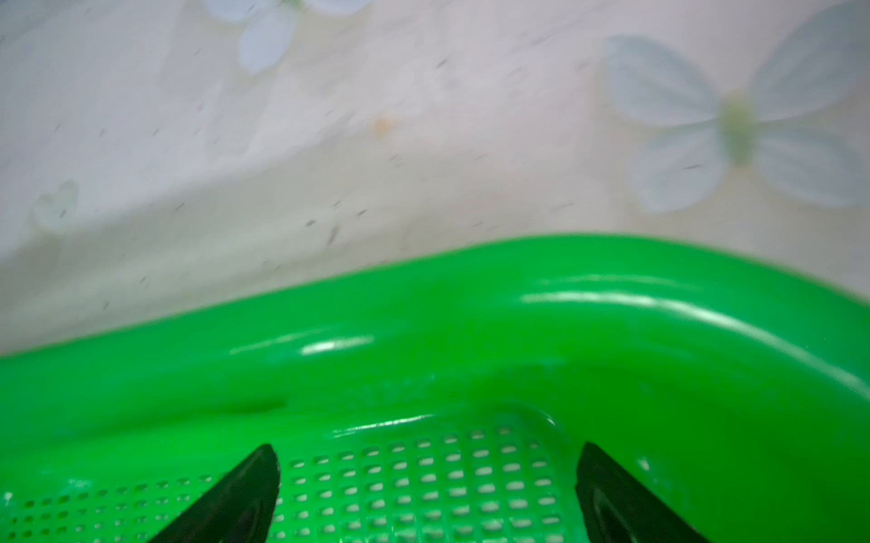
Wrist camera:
| gripper advance needed to reach the green basket located at (406,421) (cm) | 3.4 |
| hand lateral shift for the green basket located at (406,421) (cm; count right as positive) | -0.8 |
